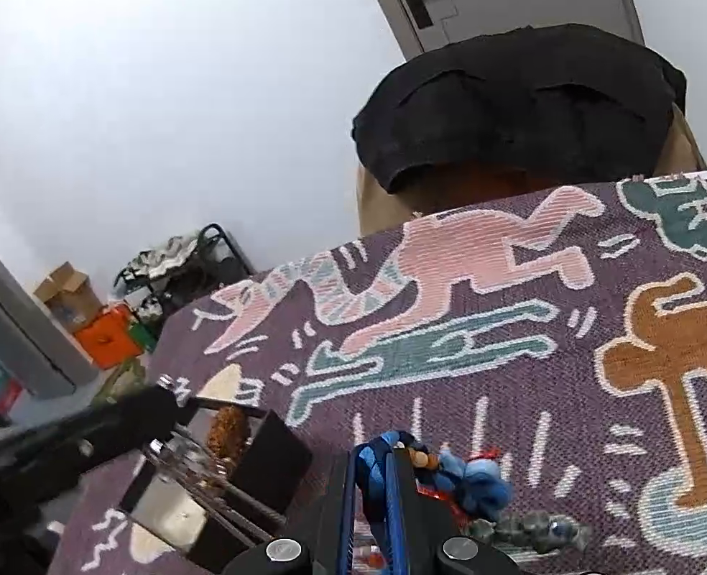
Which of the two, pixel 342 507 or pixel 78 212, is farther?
pixel 78 212

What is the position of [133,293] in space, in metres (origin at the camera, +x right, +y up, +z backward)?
(-1.116, -0.001, -2.058)

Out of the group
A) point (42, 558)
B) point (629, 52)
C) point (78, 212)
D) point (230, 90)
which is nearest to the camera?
point (629, 52)

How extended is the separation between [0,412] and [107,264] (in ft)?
6.332

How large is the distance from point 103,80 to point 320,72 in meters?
0.961

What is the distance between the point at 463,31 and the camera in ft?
4.423

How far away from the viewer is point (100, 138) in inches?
68.10

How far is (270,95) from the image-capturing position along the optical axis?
1.588 m

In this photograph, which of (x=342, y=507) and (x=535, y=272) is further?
(x=535, y=272)

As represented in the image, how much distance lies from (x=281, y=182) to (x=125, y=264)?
40.87 inches

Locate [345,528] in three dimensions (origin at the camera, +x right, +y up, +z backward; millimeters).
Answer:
(-2, -49, -82)

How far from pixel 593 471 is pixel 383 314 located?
0.248 meters

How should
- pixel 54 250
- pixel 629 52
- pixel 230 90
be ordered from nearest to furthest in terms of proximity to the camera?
pixel 629 52, pixel 230 90, pixel 54 250

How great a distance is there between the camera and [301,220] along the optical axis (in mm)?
1916

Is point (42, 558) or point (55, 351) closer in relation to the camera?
point (42, 558)

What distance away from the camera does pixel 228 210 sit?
75.48 inches

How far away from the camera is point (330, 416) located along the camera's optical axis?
343 mm

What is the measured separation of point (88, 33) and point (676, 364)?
2149mm

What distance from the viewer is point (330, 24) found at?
1.404 meters

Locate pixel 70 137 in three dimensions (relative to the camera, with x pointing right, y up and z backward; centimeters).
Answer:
(-134.1, 76.8, -172.7)

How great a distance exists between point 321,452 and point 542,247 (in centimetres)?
27.1

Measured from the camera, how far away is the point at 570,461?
0.225 m

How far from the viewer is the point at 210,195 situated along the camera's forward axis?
1.880 metres
